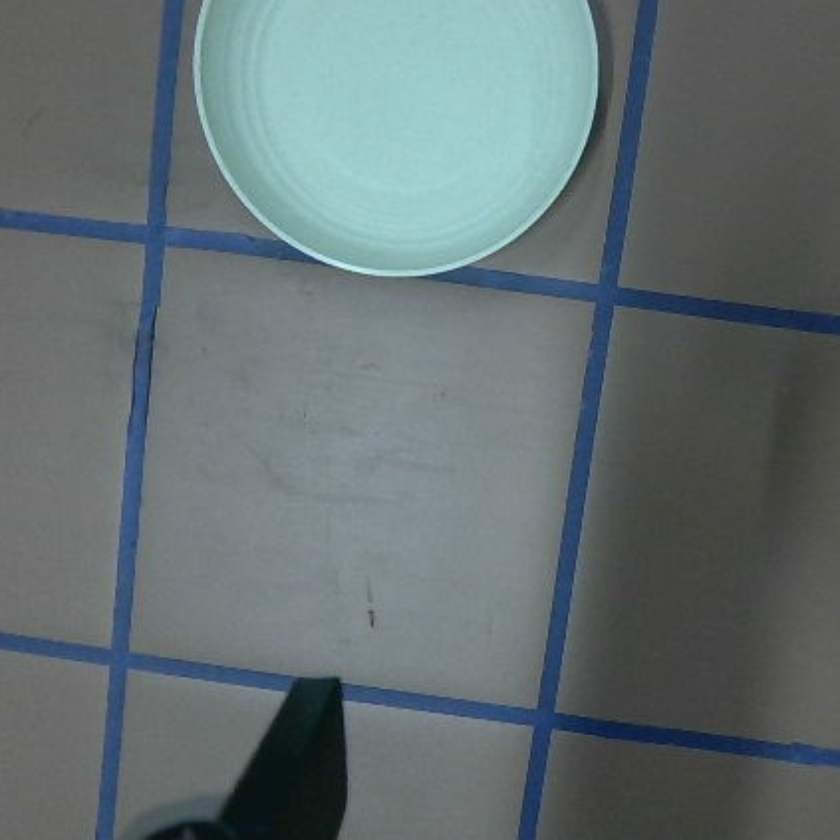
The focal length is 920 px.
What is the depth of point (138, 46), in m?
0.480
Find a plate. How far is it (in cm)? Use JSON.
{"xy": [400, 74], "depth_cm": 47.4}
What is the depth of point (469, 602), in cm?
51.0
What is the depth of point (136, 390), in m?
0.501
